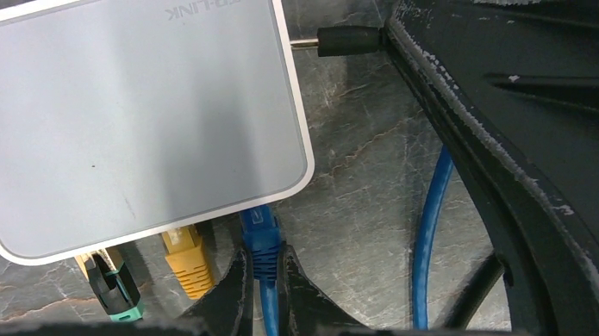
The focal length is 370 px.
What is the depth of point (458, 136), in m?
0.095
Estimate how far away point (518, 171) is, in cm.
7.9
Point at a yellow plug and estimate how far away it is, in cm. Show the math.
Position in the image: (190, 266)
Edge pixels: (171, 268), (206, 257)
Apparent span = sqrt((206 - 171)^2 + (268 - 257)^2) = 37 px
True span: about 1.3 cm
Depth = focal length * true span / apparent span = 370 * 1.3 / 37 = 13.0 cm
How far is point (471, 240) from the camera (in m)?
0.163
